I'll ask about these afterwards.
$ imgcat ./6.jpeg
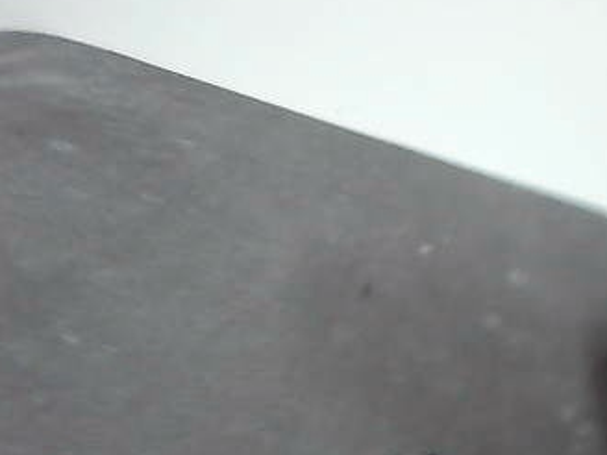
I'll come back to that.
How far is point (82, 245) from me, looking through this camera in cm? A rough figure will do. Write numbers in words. forty-five centimetres
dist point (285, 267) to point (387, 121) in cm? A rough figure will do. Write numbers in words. twenty-nine centimetres
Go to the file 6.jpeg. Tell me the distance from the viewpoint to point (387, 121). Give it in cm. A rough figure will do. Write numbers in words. seventy-three centimetres
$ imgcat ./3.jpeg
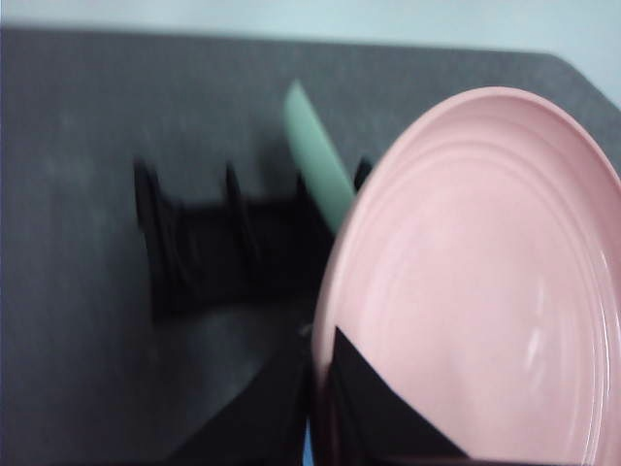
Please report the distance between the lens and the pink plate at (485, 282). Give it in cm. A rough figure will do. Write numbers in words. eighteen centimetres
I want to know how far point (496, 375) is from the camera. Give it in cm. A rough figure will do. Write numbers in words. eighteen centimetres
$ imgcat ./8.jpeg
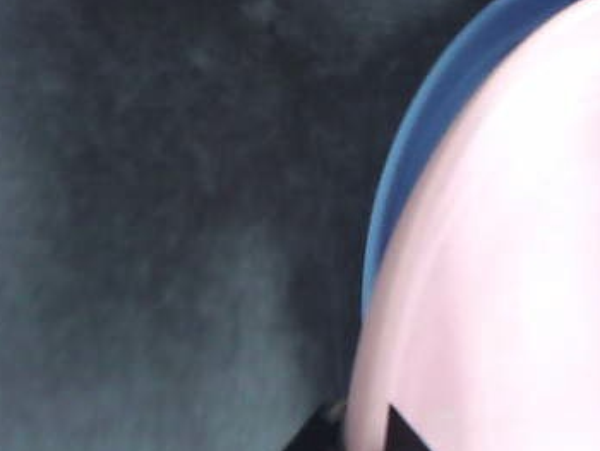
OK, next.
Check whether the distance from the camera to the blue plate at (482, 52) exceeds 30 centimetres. no
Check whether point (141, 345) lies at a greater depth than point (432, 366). yes
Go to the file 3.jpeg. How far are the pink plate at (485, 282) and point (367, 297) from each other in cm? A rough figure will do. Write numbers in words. seven centimetres
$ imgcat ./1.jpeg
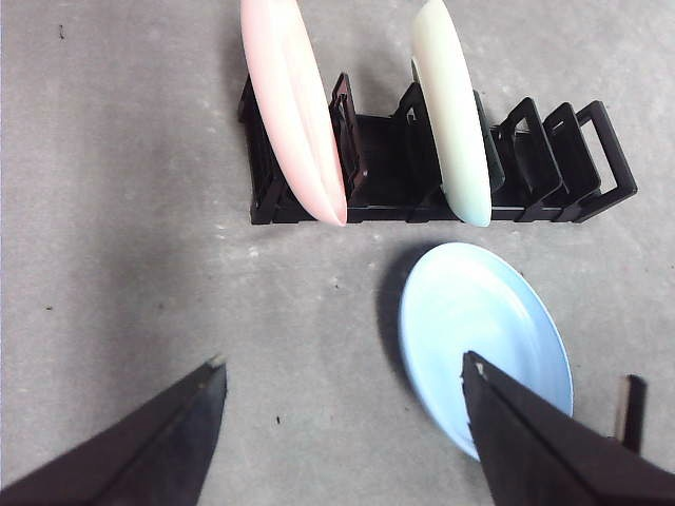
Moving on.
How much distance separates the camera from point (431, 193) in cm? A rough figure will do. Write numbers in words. forty-four centimetres
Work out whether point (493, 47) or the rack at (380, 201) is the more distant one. point (493, 47)
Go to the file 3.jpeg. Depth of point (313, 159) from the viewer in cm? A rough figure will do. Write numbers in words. thirty centimetres
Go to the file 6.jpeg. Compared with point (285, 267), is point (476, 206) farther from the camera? yes
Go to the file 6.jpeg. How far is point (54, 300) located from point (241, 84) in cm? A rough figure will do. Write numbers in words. thirty-nine centimetres
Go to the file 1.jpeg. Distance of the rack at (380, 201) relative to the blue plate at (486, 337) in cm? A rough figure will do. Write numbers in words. seventeen centimetres
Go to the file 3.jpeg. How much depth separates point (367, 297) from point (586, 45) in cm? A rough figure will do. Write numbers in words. eighty-two centimetres
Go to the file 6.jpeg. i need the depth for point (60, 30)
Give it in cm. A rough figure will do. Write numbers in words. seventy-six centimetres
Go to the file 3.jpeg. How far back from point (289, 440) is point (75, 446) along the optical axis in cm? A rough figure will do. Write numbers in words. twenty-one centimetres
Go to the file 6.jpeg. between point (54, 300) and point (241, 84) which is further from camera point (241, 84)
